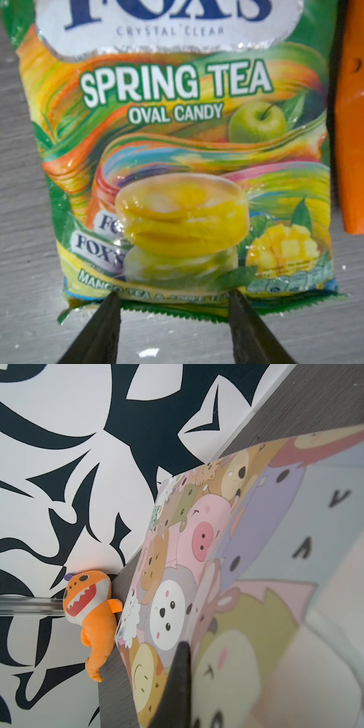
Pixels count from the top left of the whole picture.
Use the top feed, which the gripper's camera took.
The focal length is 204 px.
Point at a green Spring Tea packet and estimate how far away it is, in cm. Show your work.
Location: (177, 164)
Opposite edges: (41, 161), (329, 161)
Span in pixels = 329 − 41 = 288 px
Real span ≈ 11.8 cm
Distance from the camera = focal length × real span / span in pixels = 204 × 11.8 / 288 = 8.4 cm
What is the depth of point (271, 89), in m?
0.077
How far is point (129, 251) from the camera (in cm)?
8.2
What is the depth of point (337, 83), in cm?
9.5
